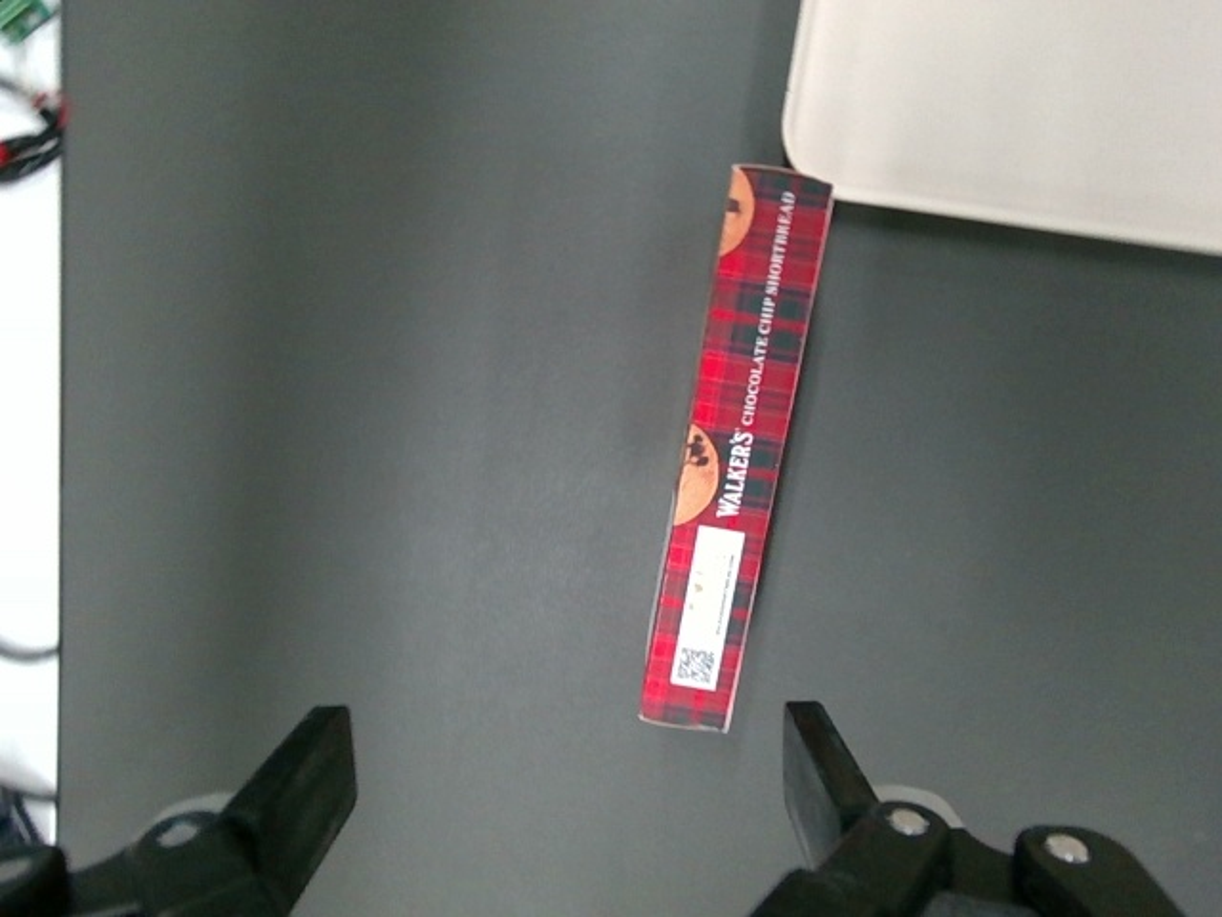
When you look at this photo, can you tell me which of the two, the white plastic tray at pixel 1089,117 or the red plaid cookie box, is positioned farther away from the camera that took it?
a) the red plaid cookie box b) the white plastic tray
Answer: b
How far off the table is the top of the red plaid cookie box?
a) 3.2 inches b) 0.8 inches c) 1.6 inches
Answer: a
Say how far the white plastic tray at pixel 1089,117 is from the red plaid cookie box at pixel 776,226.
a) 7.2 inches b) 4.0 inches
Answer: a
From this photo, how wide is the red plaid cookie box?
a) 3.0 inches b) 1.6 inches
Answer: b
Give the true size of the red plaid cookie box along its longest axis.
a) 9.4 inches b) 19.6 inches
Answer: a
